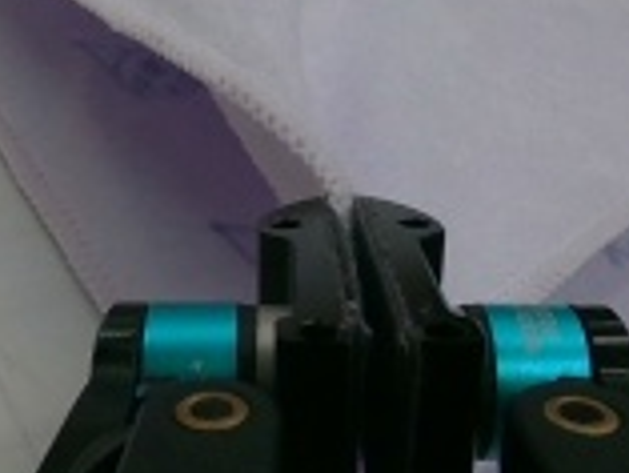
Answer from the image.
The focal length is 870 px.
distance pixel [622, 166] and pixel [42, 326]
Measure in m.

I'd say 0.148 m.

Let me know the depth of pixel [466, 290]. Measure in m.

I'd estimate 0.179 m.

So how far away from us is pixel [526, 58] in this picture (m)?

Somewhere near 0.244 m.

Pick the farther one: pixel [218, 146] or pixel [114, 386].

Pixel [218, 146] is farther.

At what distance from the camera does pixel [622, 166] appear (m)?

Its depth is about 0.223 m.

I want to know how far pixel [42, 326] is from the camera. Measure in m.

It's 0.150 m away.

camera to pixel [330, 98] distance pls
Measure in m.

0.205 m.

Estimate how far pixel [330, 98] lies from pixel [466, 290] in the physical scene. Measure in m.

Straight line: 0.057 m.

